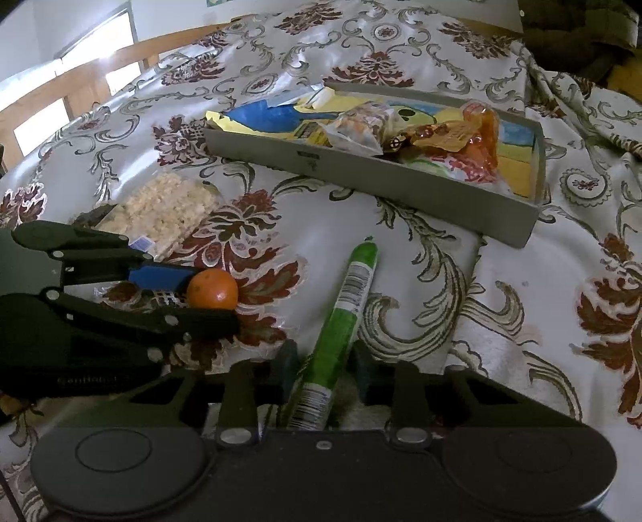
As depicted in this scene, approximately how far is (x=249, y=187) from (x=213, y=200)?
0.043 m

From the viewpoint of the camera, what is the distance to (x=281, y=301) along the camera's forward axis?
0.598 feet

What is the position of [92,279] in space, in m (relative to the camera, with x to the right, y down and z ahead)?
(-0.138, 0.001, 0.139)

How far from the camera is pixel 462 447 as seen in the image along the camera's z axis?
4.9cm

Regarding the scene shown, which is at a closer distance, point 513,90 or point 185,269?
point 185,269

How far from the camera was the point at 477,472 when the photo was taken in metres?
0.041

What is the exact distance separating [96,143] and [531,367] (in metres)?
0.495

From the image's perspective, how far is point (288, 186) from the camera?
259 millimetres

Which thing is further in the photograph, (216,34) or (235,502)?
(216,34)

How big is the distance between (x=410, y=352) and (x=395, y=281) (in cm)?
5.0

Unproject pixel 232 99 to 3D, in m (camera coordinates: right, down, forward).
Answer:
(-0.159, -0.305, 0.434)

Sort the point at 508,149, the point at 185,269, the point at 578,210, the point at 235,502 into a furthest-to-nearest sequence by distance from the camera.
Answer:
the point at 508,149
the point at 578,210
the point at 185,269
the point at 235,502

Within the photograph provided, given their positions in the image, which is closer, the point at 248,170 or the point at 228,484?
the point at 228,484

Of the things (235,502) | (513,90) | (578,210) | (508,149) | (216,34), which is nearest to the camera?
(235,502)

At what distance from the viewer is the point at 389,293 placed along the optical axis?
18.2 centimetres

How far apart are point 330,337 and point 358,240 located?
0.082 meters

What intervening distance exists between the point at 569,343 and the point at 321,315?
0.155 m

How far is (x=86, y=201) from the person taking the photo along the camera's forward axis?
243 millimetres

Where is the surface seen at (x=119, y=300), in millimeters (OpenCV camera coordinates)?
(-138, 16, 167)

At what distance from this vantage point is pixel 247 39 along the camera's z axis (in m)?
0.528

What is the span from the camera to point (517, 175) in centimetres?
23.8

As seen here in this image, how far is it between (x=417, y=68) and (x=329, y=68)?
16.8 centimetres

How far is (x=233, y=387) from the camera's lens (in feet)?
0.250
